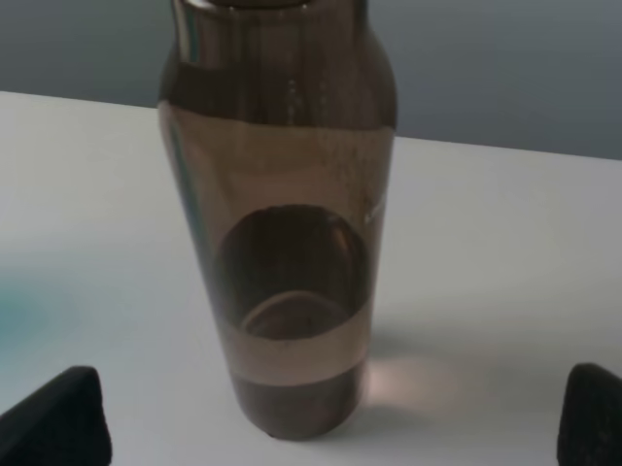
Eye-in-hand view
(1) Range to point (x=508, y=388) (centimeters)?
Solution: 30.2cm
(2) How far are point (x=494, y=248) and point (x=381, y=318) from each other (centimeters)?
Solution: 8.8cm
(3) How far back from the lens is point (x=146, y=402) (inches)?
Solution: 11.7in
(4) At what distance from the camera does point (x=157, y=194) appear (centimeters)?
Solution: 39.2cm
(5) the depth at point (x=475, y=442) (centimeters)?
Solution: 28.4cm
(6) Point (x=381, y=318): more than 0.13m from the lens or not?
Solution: yep
